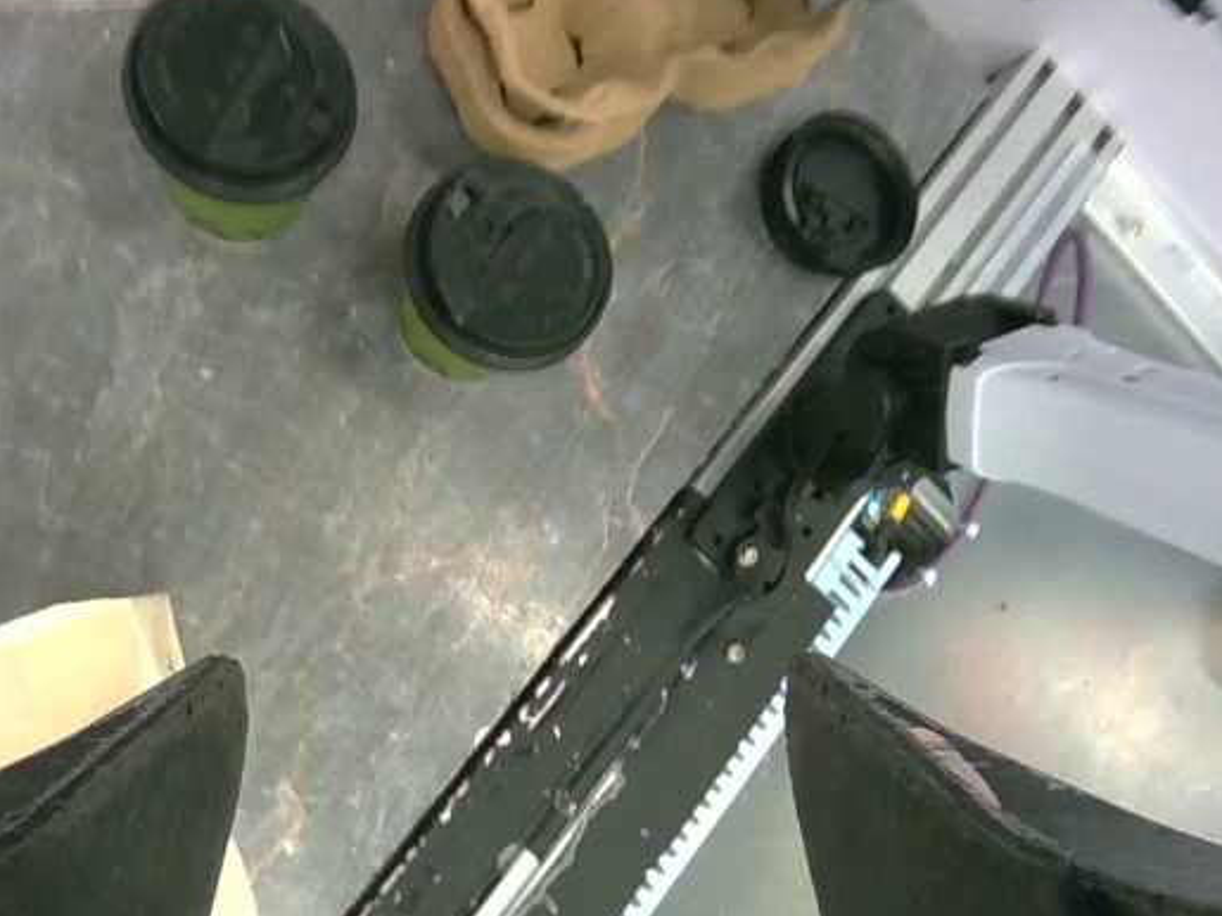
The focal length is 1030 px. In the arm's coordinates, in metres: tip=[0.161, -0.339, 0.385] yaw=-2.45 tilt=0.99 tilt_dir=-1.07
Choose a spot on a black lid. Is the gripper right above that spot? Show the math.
Black lid: at (238, 74)
Going straight down, the gripper lands at: (303, 645)
Offset right in the image ≈ -0.039 m
Offset up in the image ≈ 0.223 m
Image right, in the arm's axes = (cos(yaw), sin(yaw)) = (cos(-2.45), sin(-2.45)) = (-0.770, -0.638)
Image up, in the arm's axes = (-sin(yaw), cos(yaw)) = (0.638, -0.770)
Move = offset right × image right + offset up × image up = -0.039 × (-0.770, -0.638) + 0.223 × (0.638, -0.770) = (0.172, -0.147) m
Goal = tip + move = (0.161, -0.339) + (0.172, -0.147) = (0.333, -0.486) m
Length of the move = √(0.172² + (-0.147)²) = 0.226 m
Lined up (within 0.02 m)? 0.226 ≥ 0.02, so no
